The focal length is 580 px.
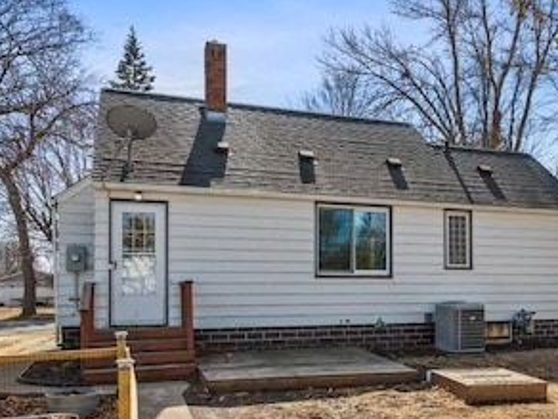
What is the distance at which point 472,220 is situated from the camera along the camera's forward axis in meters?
11.5

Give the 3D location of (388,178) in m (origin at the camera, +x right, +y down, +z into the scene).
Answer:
(2.23, -0.60, 11.63)

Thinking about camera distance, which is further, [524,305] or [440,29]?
[440,29]

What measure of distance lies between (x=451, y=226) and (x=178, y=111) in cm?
590

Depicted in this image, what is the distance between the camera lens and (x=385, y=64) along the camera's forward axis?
2451 centimetres

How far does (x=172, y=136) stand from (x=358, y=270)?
13.8 feet

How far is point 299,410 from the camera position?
6.42m

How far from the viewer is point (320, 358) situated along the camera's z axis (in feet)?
29.6

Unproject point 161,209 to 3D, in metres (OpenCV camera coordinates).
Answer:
(-1.86, 0.05, 10.20)

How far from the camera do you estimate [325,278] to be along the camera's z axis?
10710 mm

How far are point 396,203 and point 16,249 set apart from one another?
44.0 m

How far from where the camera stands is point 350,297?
10796 mm

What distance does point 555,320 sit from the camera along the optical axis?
38.3 ft

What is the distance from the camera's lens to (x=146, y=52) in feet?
137

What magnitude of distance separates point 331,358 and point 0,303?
132 feet

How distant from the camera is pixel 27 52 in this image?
18362 mm

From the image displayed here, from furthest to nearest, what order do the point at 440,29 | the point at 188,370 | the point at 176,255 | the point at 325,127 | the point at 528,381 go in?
the point at 440,29, the point at 325,127, the point at 176,255, the point at 188,370, the point at 528,381

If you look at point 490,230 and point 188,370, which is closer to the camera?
point 188,370

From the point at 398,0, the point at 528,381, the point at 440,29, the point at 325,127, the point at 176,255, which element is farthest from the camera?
the point at 440,29

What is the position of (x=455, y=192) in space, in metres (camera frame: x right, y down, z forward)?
(3.64, -0.36, 11.63)

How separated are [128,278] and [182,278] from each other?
0.82 meters

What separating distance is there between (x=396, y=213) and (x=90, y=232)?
5.51m
